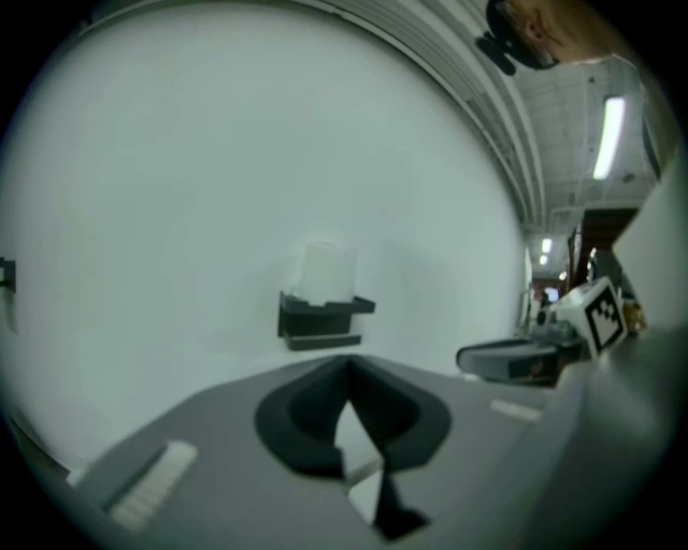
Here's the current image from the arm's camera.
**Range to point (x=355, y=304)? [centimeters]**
28.0 cm

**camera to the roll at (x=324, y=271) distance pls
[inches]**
10.3 in

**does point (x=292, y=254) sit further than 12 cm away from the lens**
Yep

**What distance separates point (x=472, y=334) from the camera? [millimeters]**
786 mm

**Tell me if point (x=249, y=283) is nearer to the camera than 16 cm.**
Nope

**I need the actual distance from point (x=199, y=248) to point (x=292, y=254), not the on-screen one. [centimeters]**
17.5 cm

